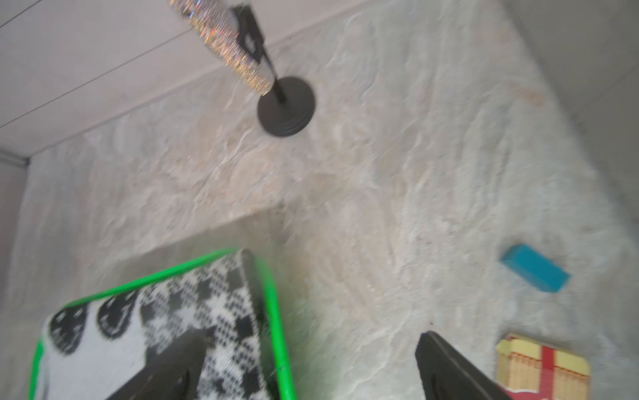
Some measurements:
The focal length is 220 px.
[INFO] the small blue block at (534, 272) z-depth: 10 inches
